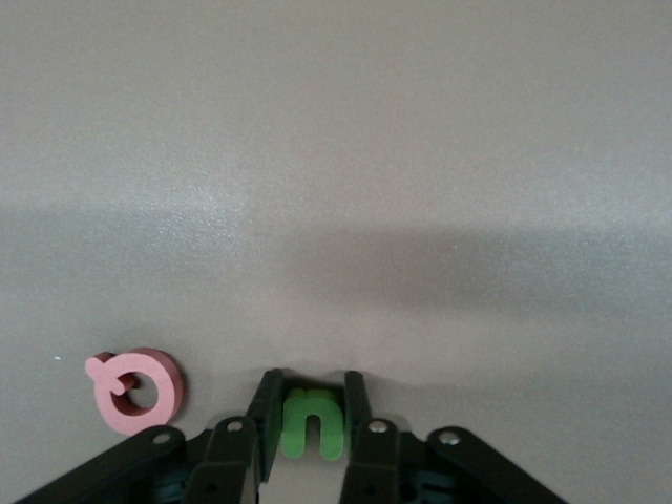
> Give me the range from the camera to the green letter near column 312, row 405. Round it. Answer in a sentence.
The distance between the lens and the green letter near column 312, row 405 is 15 cm.
> What's the distance to the pink letter near column 138, row 391 from the camera position? Round it. Answer in a sentence.
Along the camera's viewing axis, the pink letter near column 138, row 391 is 16 cm out.
> Estimate the camera's range to pixel column 49, row 66. Round it. Answer in a sentence.
The distance from the camera to pixel column 49, row 66 comes out to 16 cm.
> distance the green letter near column 312, row 405 and pixel column 49, row 66
Round it. Answer in a sentence.
The vector from the green letter near column 312, row 405 to pixel column 49, row 66 has a length of 17 cm.
> What distance separates pixel column 250, row 265 from the camera? Round it. Answer in a sentence.
Looking through the camera, pixel column 250, row 265 is about 16 cm away.
> Where along the depth axis is pixel column 78, row 441, counting from the camera? Round it. Answer in a sentence.
Seen from the camera, pixel column 78, row 441 lies at a depth of 17 cm.
> quick q: pixel column 537, row 310 under 30 cm from the cam? True or false?
true
> depth from camera for pixel column 590, row 146
Round it. Tell me briefly.
The depth of pixel column 590, row 146 is 15 cm.
